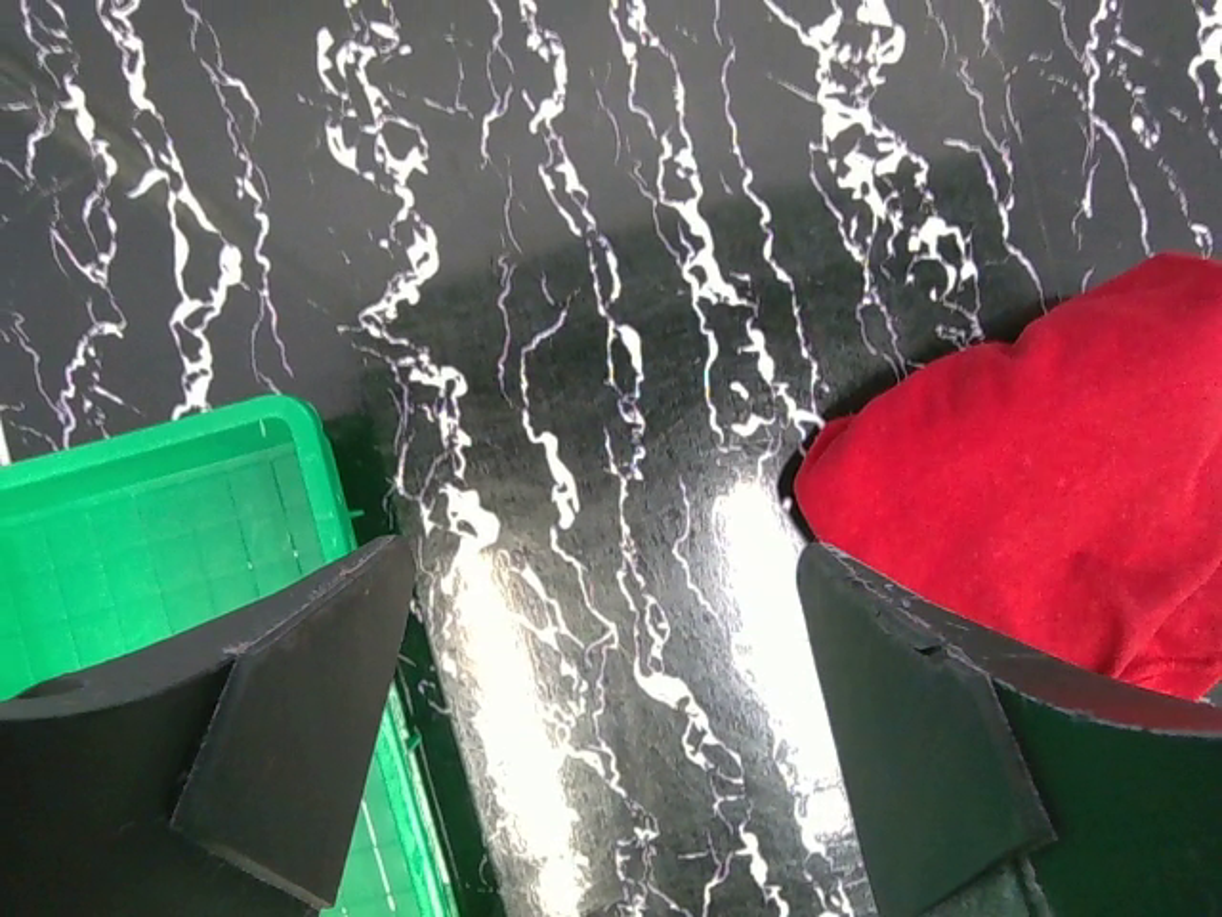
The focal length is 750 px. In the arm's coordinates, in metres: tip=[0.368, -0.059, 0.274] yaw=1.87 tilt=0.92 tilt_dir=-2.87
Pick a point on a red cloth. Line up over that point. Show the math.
Red cloth: at (1033, 482)
Spot straight below the gripper: (591, 524)
Offset right in the picture ≈ 0.205 m
Offset up in the picture ≈ 0.024 m
Picture right, in the arm's axes = (cos(yaw), sin(yaw)) = (cos(1.87), sin(1.87)) = (-0.295, 0.956)
Picture up, in the arm's axes = (-sin(yaw), cos(yaw)) = (-0.956, -0.295)
Move = offset right × picture right + offset up × picture up = 0.205 × (-0.295, 0.956) + 0.024 × (-0.956, -0.295) = (-0.083, 0.189) m
Target = tip + move = (0.368, -0.059) + (-0.083, 0.189) = (0.285, 0.130) m
Length of the move = √((-0.083)² + 0.189²) = 0.206 m
Lined up before the move (within 0.02 m)? 0.206 ≥ 0.02, so no
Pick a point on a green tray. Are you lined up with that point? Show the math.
Green tray: at (138, 535)
Spot straight below the gripper: (591, 524)
Offset right in the picture ≈ -0.248 m
Offset up in the picture ≈ -0.009 m
Picture right, in the arm's axes = (cos(yaw), sin(yaw)) = (cos(1.87), sin(1.87)) = (-0.295, 0.956)
Picture up, in the arm's axes = (-sin(yaw), cos(yaw)) = (-0.956, -0.295)
Move = offset right × picture right + offset up × picture up = -0.248 × (-0.295, 0.956) + (-0.009) × (-0.956, -0.295) = (0.082, -0.234) m
Target = tip + move = (0.368, -0.059) + (0.082, -0.234) = (0.450, -0.293) m
Length of the move = √(0.082² + (-0.234)²) = 0.248 m
Lined up (within 0.02 m)? 0.248 ≥ 0.02, so no
